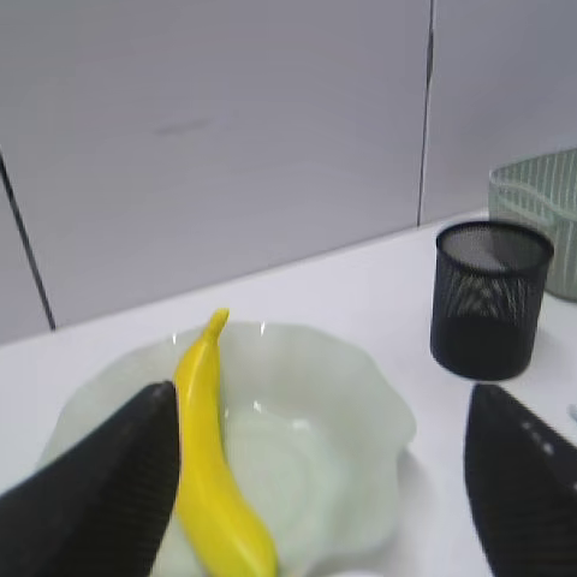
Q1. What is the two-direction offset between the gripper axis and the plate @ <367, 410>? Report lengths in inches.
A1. To center the plate @ <367, 410> on the tool axis, the gripper moves 1.3 inches to the right and 5.6 inches down.

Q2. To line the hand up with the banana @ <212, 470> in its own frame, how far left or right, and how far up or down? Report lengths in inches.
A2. The gripper should go 2.3 inches to the left and 6.0 inches down.

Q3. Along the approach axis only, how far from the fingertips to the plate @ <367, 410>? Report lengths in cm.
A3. Roughly 21.5 centimeters ahead of the tips.

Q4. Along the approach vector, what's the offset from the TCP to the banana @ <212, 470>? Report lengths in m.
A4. The banana @ <212, 470>: 0.172 meters.

